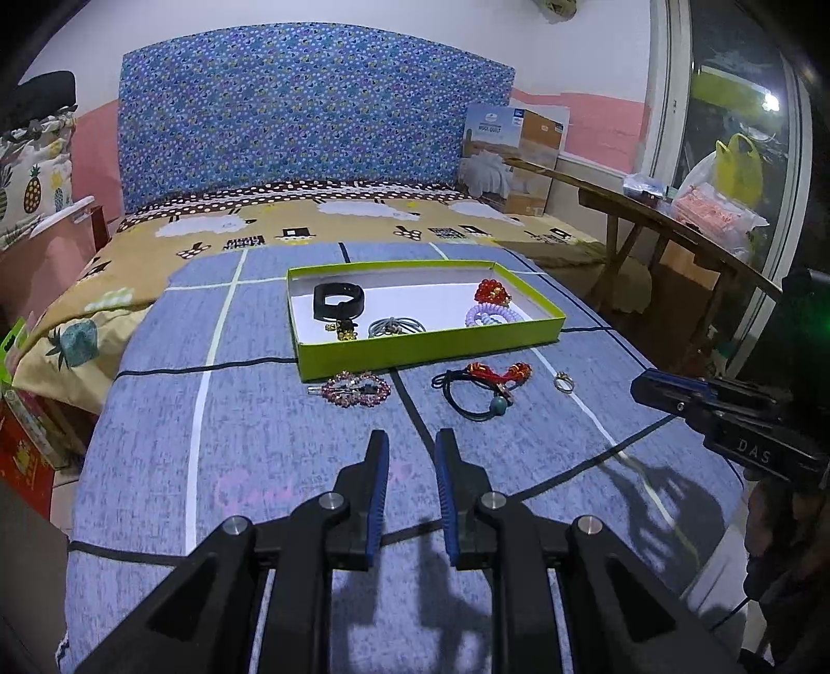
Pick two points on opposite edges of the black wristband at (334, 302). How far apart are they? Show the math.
Real size ≈ 5.1 cm
Opposite edges: (313, 302), (364, 302)
Apparent size = 364 − 313 = 51 px
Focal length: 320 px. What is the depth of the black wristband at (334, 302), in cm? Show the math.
Distance = focal length × real size ÷ apparent size = 320 × 5.1 ÷ 51 = 32.0 cm
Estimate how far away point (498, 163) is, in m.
1.208
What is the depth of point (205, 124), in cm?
85.0
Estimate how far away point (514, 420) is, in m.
0.235
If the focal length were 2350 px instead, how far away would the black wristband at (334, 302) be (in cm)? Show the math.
Distance = focal length × real size ÷ apparent size = 2350 × 5.1 ÷ 51 = 235.0 cm
